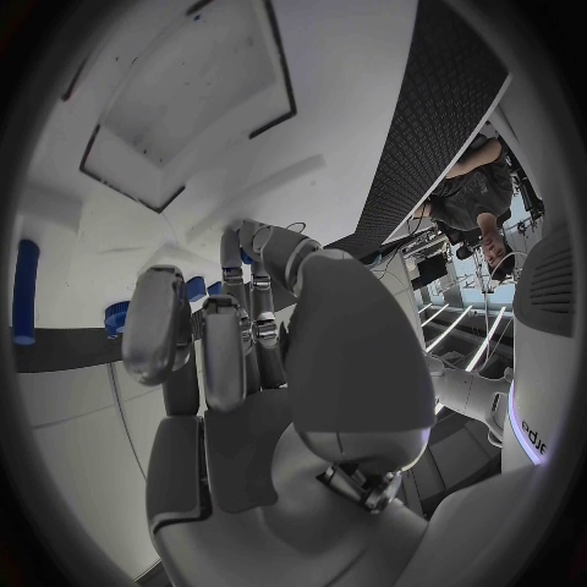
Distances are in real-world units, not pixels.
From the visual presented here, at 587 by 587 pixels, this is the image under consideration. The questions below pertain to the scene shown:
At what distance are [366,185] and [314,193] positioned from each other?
57 millimetres

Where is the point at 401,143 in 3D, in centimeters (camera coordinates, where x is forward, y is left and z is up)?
(9.5, -9.1, 9.7)

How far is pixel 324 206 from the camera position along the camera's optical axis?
143 mm

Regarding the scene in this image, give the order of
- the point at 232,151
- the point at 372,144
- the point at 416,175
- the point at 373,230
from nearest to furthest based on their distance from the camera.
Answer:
the point at 232,151
the point at 372,144
the point at 416,175
the point at 373,230

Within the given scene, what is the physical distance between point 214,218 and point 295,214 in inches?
2.68

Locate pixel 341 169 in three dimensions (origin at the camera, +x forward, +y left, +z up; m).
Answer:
(0.105, -0.038, 0.072)

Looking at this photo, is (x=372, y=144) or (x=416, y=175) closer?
(x=372, y=144)

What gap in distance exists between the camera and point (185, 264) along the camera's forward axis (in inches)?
5.26

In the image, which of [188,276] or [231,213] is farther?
[188,276]

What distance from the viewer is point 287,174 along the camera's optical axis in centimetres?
9.3

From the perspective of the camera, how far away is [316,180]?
10.8 centimetres

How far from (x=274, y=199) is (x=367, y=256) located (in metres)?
0.521

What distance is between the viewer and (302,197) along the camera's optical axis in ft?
0.394

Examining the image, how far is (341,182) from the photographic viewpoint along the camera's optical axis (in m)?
0.120

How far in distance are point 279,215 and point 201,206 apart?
62mm

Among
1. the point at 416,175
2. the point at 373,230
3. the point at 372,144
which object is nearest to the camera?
the point at 372,144

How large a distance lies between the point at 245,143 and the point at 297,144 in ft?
0.097

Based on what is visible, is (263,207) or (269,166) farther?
(263,207)

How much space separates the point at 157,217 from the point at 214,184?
0.042 meters

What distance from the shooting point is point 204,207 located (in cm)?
9.1

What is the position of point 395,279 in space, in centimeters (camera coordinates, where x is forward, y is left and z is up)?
(123.2, -89.6, 8.0)

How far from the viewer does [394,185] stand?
15.2 cm

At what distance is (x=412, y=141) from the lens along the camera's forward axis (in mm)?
93
